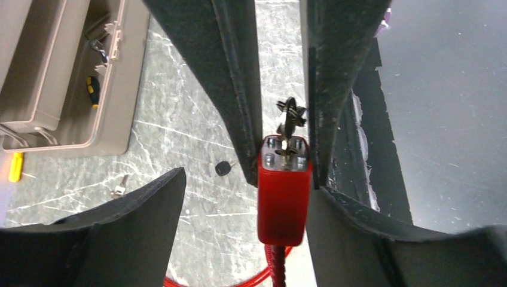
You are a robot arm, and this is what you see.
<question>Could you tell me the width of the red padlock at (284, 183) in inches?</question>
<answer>0.7 inches</answer>
